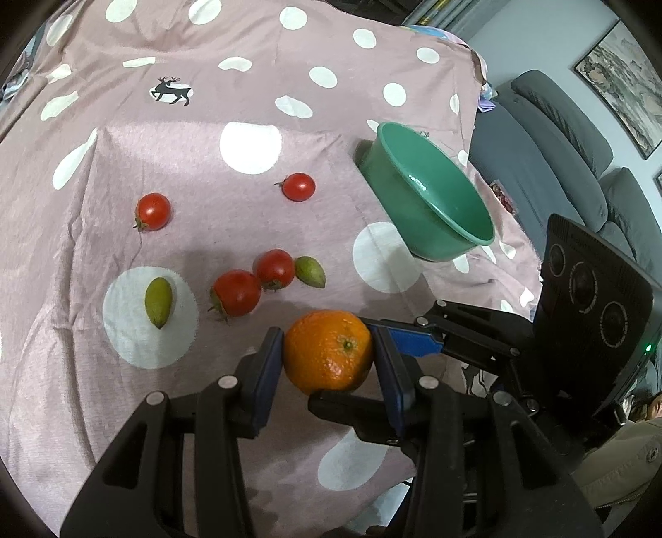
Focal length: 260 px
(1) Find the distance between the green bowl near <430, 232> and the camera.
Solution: 245 mm
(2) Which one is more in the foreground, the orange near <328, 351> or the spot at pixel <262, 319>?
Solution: The orange near <328, 351>
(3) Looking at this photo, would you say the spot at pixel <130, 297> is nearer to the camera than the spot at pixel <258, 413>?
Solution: No
